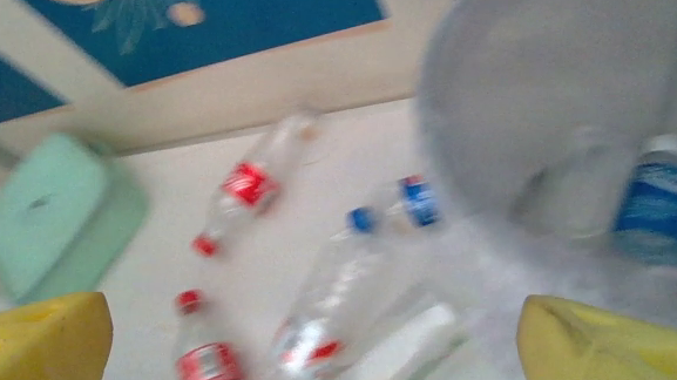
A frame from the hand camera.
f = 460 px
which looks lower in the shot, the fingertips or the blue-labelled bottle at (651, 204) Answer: the fingertips
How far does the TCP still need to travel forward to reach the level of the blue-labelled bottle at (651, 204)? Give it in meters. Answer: 0.257 m
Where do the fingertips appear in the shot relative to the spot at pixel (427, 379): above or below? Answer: above
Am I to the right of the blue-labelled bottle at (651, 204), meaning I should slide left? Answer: no
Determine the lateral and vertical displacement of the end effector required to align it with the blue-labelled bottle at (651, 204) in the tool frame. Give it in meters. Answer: 0.285 m to the right; 0.141 m down
